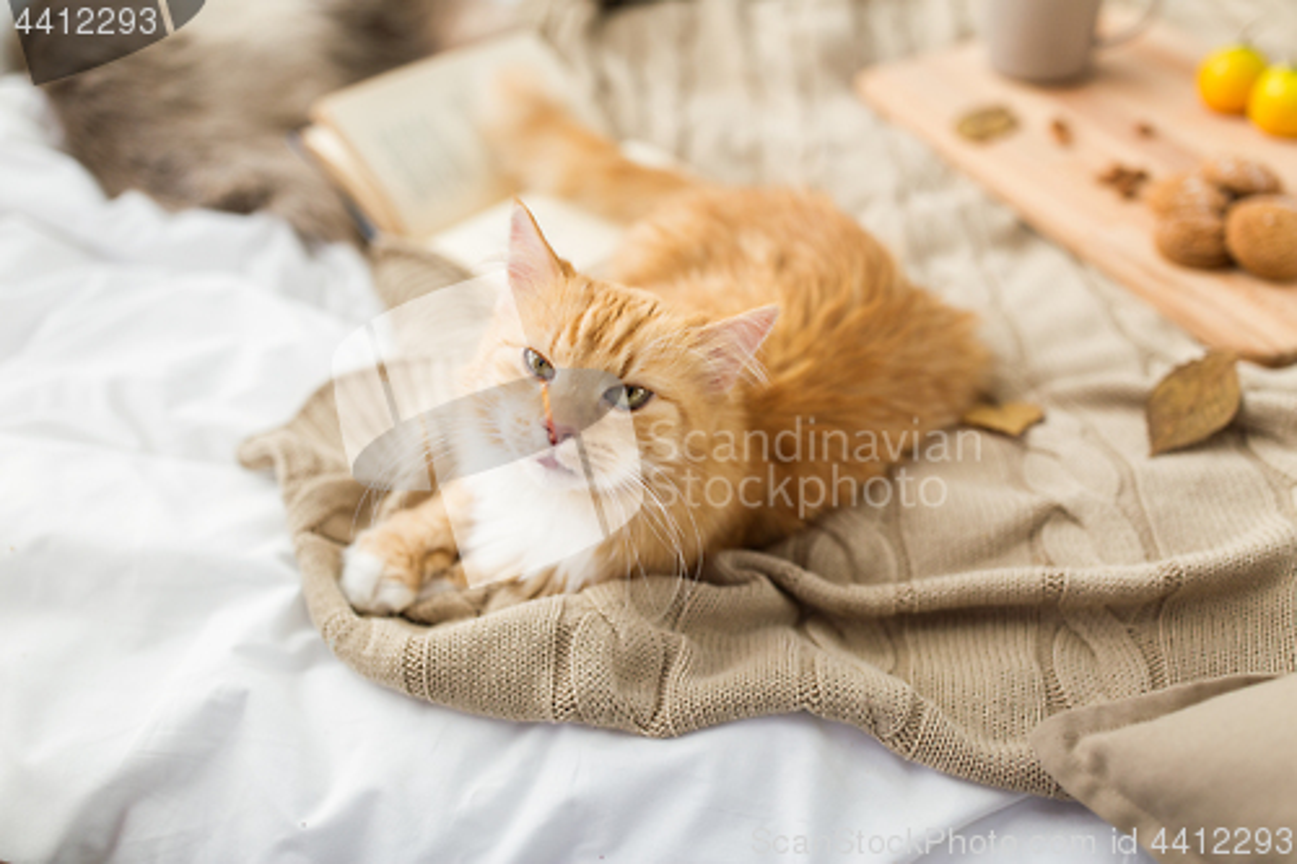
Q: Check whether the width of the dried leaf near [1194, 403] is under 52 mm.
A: yes
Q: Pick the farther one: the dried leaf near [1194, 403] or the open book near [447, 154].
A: I think the open book.
